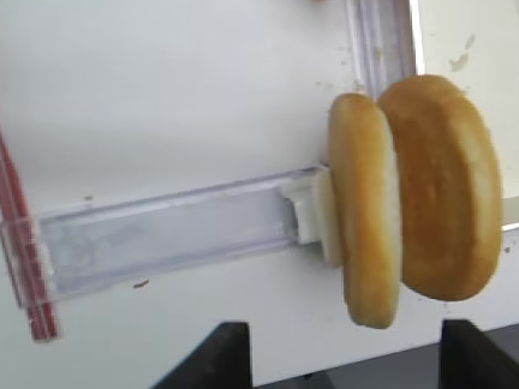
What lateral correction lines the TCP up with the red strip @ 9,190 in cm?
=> 14.5 cm to the left
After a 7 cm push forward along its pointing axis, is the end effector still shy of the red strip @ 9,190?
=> Yes
